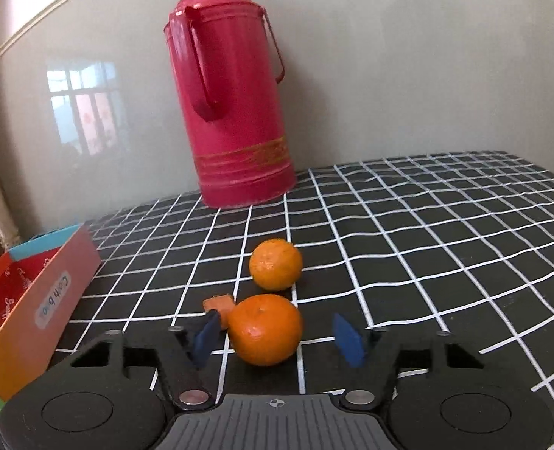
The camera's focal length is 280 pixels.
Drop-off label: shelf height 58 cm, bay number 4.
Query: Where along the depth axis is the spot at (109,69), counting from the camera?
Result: 41.8 cm
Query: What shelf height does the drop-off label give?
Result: The label gives a shelf height of 58 cm.
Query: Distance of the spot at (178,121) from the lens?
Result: 47.0 cm
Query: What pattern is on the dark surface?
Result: A grid of pale lines
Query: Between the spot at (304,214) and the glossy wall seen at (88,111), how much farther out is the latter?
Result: 12.2 cm
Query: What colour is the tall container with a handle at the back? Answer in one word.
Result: Red
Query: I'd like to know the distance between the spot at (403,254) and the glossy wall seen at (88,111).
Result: 59.7 cm
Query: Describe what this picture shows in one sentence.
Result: Two orange fruits sit on a dark surface with a grid of pale lines, with a tall red container behind them, part of a box at the left and black gripper fingers in front.
